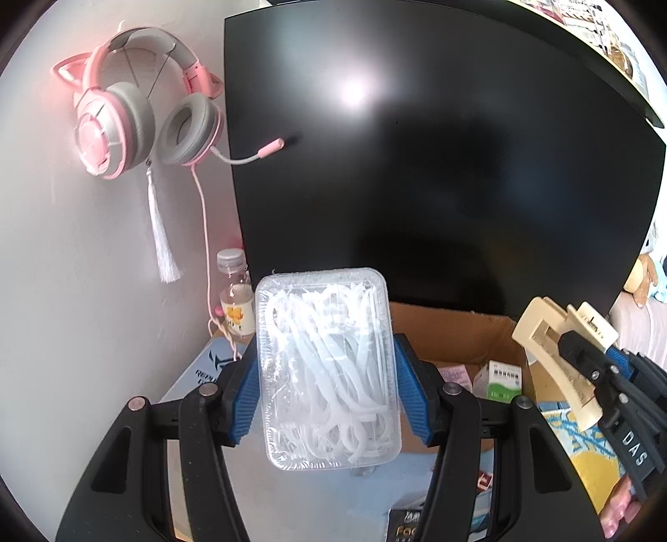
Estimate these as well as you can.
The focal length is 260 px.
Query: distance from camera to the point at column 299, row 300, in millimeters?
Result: 106 mm.
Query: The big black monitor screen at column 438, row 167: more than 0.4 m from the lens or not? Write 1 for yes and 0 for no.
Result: 0
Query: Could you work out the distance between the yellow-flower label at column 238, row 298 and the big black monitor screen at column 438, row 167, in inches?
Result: 12 in.
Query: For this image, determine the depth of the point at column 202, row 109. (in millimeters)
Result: 226 mm.
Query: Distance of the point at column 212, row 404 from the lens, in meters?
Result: 0.07 m.
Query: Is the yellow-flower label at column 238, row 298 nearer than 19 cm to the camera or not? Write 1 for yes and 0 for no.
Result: 0
